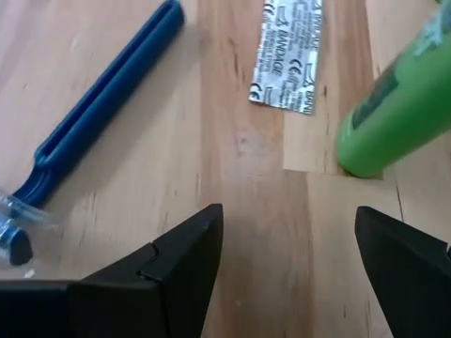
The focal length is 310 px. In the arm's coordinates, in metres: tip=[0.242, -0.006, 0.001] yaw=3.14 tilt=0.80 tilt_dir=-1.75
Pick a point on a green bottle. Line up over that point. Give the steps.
Green bottle: at (449, 89)
Spot straight below the gripper: (285, 231)
Offset right in the picture ≈ 0.025 m
Offset up in the picture ≈ 0.019 m
Picture right, in the arm's axes = (cos(yaw), sin(yaw)) = (cos(3.14), sin(3.14)) = (-1.000, 0.002)
Picture up, in the arm's axes = (-sin(yaw), cos(yaw)) = (-0.002, -1.000)
Move = offset right × picture right + offset up × picture up = 0.025 × (-1.000, 0.002) + 0.019 × (-0.002, -1.000) = (-0.025, -0.019) m
Target = tip + move = (0.242, -0.006) + (-0.025, -0.019) = (0.217, -0.025) m
Distance to move = √((-0.025)² + (-0.019)²) = 0.031 m
Lined up already (within 0.02 m)? 0.031 ≥ 0.02, so no
